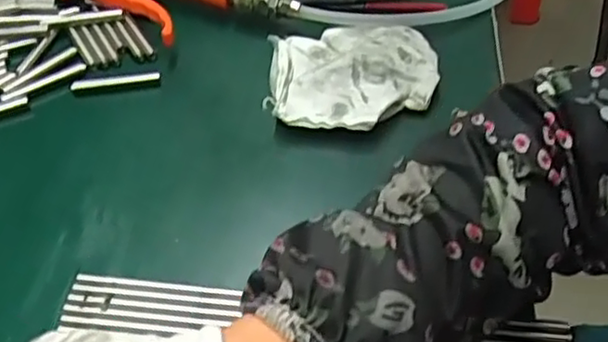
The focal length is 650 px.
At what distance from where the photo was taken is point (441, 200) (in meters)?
0.261

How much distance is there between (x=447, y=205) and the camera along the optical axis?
260 mm

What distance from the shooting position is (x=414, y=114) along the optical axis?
0.429 meters

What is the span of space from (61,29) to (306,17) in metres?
0.182

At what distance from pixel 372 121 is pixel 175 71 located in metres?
0.151

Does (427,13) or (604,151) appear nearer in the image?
(604,151)

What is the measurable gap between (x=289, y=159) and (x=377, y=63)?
89 mm

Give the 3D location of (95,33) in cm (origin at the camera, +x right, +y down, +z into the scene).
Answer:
(-15.4, -10.1, 48.3)

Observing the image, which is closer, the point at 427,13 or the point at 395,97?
the point at 395,97

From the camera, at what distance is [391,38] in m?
0.448

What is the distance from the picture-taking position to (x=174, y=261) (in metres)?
0.353

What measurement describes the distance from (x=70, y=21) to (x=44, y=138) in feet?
0.373

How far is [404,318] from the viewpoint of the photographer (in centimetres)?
23.7

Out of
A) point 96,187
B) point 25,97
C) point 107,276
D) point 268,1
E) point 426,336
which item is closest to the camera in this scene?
point 426,336

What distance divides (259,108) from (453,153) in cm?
17.3

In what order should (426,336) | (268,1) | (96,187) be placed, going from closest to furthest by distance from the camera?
(426,336) → (96,187) → (268,1)

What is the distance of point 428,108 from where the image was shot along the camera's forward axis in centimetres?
42.9

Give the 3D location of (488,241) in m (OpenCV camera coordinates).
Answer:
(0.073, 0.028, 0.256)

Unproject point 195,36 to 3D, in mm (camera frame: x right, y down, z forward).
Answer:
(-80, -99, 482)

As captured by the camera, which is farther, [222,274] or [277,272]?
[222,274]

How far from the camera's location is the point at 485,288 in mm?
262

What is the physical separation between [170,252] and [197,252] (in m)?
0.015

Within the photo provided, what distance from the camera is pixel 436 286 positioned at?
25.1 cm
